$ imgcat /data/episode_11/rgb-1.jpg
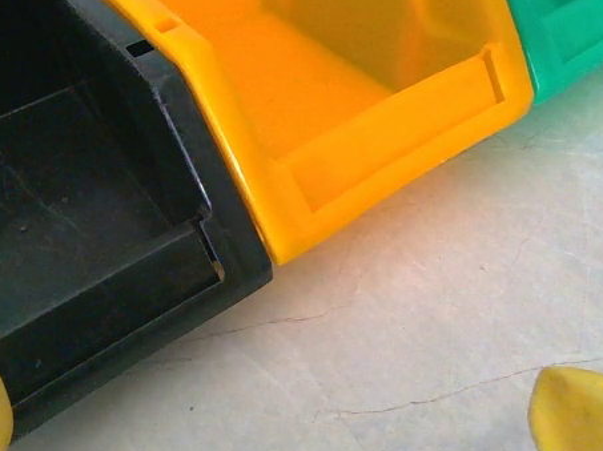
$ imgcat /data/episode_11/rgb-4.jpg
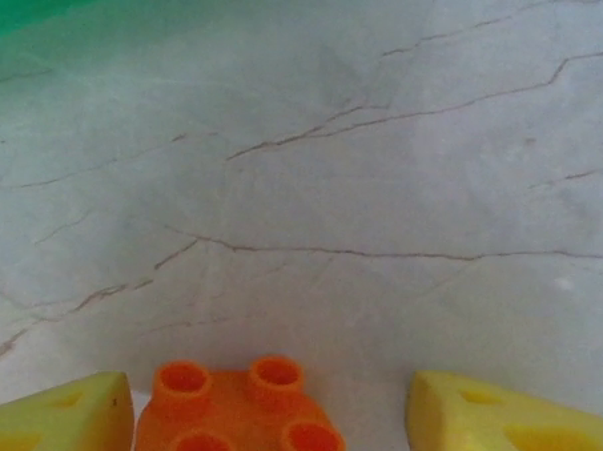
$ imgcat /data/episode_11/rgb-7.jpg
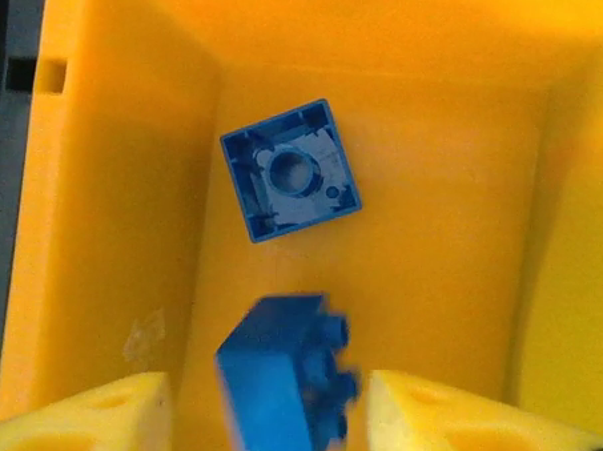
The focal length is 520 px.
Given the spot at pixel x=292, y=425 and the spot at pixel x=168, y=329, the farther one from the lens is the spot at pixel x=168, y=329.
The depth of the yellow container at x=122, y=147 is 11.3 centimetres.
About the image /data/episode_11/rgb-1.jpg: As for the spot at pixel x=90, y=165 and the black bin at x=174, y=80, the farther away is the spot at pixel x=90, y=165.
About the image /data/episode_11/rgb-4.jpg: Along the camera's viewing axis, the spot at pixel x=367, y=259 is 8.7 centimetres out.
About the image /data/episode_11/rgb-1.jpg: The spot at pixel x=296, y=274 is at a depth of 19.1 centimetres.
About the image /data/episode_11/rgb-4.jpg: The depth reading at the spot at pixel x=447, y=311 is 9.0 centimetres.
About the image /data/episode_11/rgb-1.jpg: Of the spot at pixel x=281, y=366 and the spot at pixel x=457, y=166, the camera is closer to the spot at pixel x=281, y=366.
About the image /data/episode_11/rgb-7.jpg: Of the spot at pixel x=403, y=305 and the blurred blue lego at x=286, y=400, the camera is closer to the blurred blue lego at x=286, y=400.
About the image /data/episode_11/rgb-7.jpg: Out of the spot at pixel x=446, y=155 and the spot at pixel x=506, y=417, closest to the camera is the spot at pixel x=506, y=417.
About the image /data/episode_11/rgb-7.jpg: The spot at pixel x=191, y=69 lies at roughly 14.1 centimetres from the camera.
